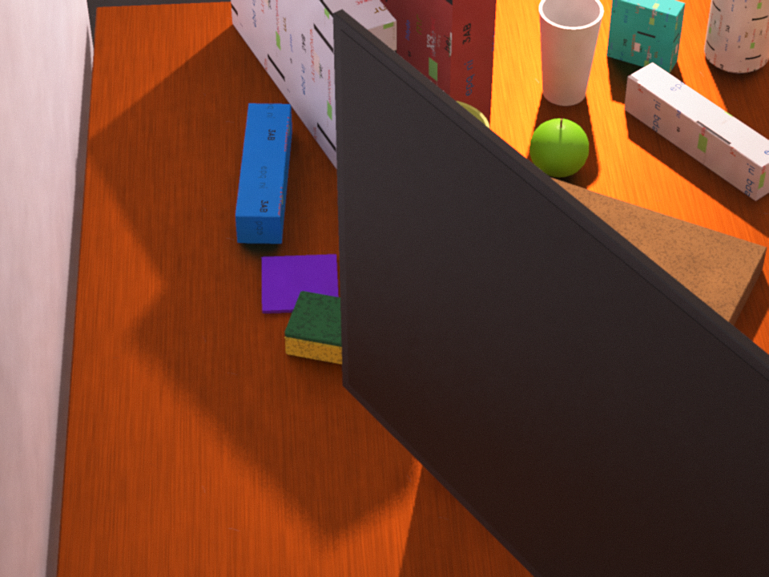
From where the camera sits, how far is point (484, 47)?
187.6 cm

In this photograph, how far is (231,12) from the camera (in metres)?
2.086

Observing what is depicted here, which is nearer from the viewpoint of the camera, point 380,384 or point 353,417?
point 380,384

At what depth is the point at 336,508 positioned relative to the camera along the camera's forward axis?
161.7 centimetres

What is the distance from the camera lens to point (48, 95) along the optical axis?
175.6cm

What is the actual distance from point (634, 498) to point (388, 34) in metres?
0.706

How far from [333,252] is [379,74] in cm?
60.1

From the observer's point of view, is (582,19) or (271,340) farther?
(582,19)

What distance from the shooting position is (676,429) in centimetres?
114.3

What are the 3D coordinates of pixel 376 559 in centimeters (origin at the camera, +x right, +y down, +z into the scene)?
(-0.6, 22.9, 157.9)

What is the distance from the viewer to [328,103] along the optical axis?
6.169ft

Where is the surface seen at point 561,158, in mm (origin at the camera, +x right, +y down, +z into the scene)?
(178, -131, 1879)

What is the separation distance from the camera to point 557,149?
1877 millimetres

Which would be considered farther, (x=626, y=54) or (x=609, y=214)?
(x=626, y=54)

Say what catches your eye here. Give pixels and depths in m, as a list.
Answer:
- tile [295,280]: 1.808 m
- box [700,129]: 1.906 m

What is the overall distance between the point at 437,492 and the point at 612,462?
0.421m

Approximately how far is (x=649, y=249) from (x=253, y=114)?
0.435 meters

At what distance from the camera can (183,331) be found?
5.791 ft
